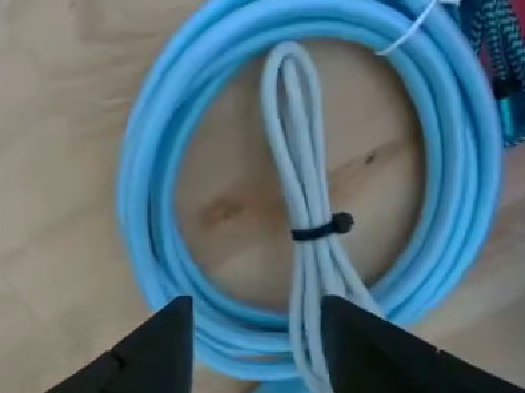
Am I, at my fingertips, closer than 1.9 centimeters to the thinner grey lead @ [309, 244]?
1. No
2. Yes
1. No
